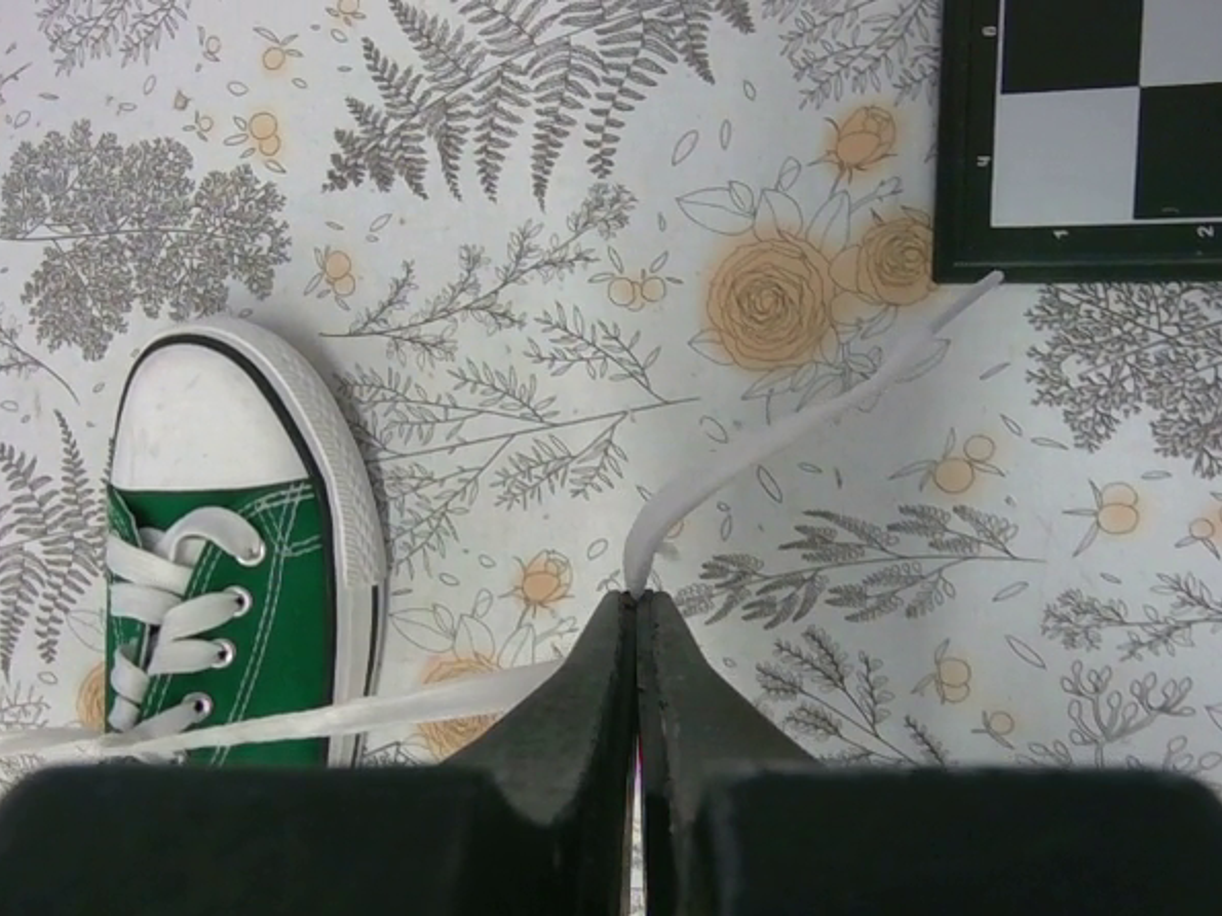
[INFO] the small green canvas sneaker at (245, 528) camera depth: 27.8 centimeters.
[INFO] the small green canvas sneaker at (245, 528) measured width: 8.3 centimeters.
